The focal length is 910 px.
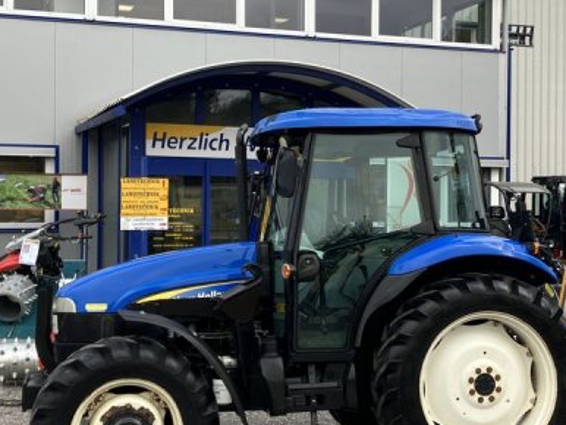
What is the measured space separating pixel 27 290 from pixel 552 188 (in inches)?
320

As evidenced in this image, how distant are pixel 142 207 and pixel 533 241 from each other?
5.51 metres

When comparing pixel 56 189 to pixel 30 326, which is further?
pixel 56 189

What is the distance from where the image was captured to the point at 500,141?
51.4ft

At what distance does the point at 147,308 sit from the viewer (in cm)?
533

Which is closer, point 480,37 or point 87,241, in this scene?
point 87,241

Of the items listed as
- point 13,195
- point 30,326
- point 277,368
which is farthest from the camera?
point 13,195

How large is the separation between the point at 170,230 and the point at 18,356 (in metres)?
5.11

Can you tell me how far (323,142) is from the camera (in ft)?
17.6

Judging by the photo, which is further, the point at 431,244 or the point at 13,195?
the point at 13,195

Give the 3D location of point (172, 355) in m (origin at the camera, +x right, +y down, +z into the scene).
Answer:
(-0.60, 0.78, 4.96)

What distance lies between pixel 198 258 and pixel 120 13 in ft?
30.2

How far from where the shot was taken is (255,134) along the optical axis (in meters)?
5.67

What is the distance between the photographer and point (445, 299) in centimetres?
522

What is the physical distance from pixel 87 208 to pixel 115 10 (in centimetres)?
306

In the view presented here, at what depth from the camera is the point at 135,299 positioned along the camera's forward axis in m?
5.33

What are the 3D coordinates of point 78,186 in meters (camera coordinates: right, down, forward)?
(-2.85, -0.36, 12.71)

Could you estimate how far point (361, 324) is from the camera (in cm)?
526

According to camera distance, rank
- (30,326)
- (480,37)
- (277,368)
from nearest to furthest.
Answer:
(277,368)
(30,326)
(480,37)

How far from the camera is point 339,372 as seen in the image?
5.37m

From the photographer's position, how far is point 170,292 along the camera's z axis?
534cm

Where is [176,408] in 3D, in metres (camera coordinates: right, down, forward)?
(-0.56, 1.04, 4.85)

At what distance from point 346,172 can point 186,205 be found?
8.35m
